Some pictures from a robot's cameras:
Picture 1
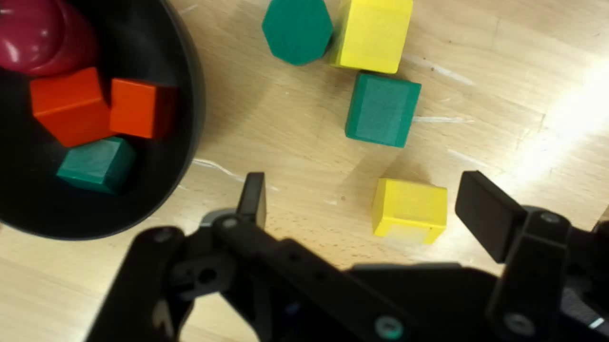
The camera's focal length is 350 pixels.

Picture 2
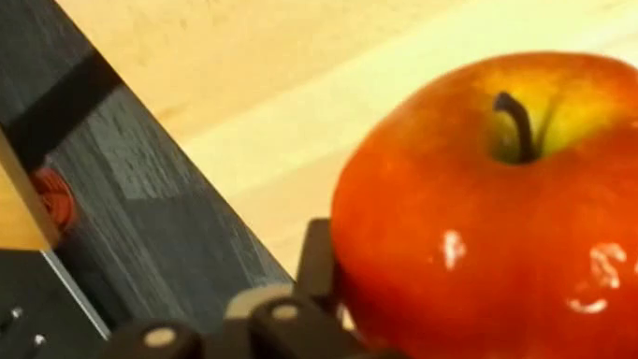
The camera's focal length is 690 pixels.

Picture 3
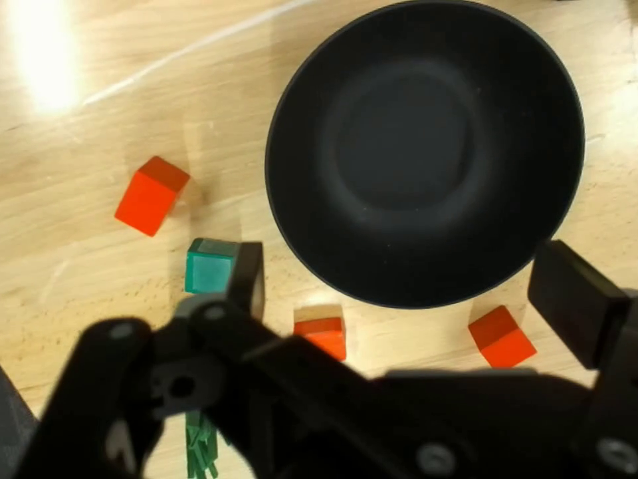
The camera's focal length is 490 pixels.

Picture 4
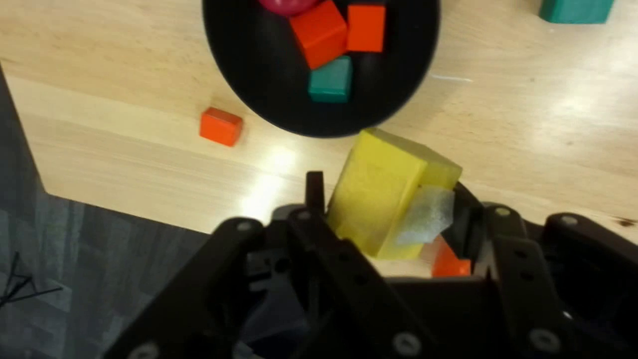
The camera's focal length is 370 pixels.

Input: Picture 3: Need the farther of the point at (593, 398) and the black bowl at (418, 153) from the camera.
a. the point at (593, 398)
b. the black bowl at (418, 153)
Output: b
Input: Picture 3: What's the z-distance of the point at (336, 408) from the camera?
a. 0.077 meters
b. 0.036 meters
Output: a
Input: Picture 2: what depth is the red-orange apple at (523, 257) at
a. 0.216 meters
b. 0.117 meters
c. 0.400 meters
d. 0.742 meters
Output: b
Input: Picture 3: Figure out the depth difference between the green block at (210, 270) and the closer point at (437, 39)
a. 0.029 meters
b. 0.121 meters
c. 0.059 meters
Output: c
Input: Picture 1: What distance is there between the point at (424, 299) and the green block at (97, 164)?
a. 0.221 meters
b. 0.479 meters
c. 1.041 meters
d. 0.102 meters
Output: a
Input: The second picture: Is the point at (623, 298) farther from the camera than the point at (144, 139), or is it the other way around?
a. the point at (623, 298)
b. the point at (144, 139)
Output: b
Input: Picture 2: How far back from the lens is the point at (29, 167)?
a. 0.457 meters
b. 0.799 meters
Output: b
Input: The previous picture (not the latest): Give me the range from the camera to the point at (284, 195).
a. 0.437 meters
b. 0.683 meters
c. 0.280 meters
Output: c
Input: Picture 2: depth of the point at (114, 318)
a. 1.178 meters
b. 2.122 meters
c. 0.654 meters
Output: b
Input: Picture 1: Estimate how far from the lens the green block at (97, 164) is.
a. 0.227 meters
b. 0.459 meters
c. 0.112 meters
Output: a
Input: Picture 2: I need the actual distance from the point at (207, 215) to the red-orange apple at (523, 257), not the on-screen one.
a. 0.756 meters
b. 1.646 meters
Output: b
